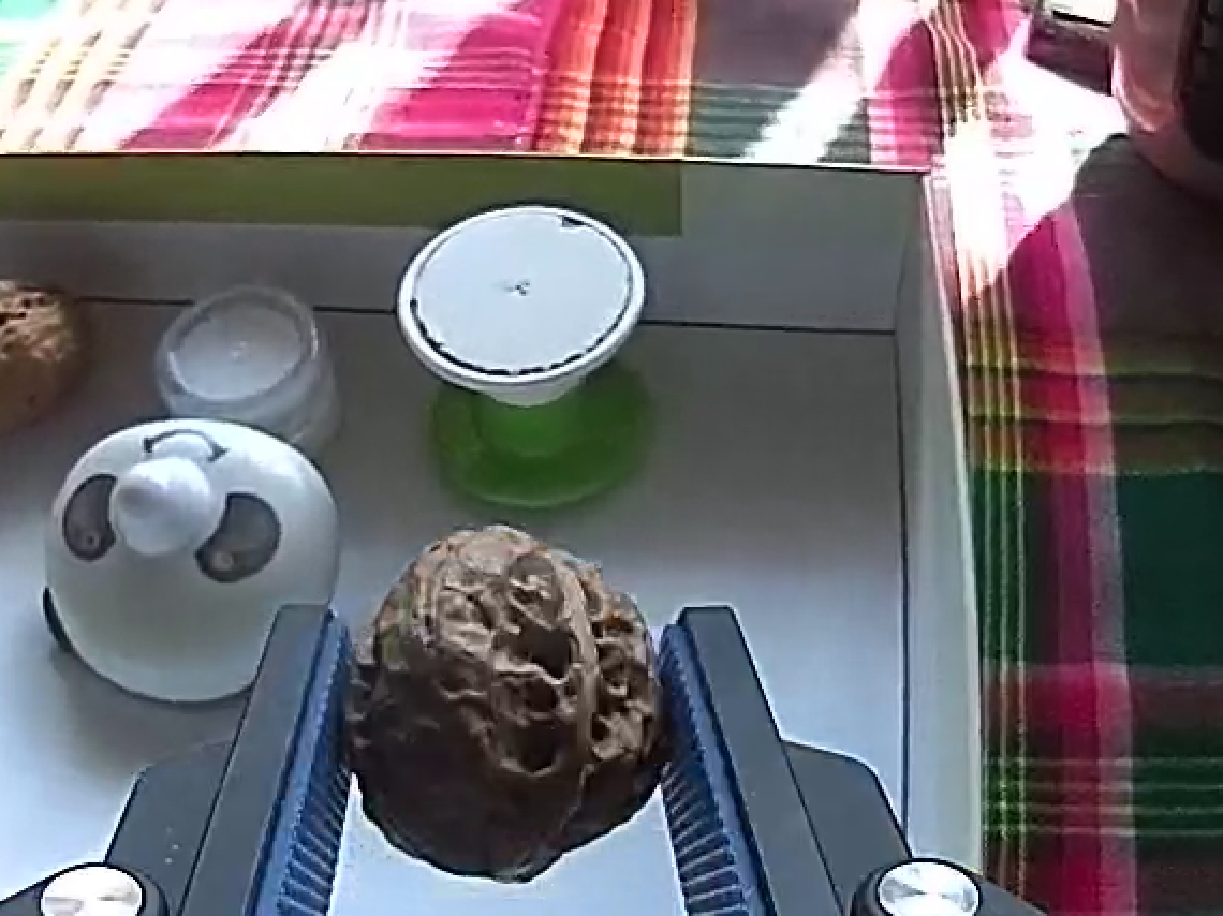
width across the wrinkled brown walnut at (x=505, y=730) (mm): 26
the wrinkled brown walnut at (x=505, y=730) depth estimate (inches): 4.0
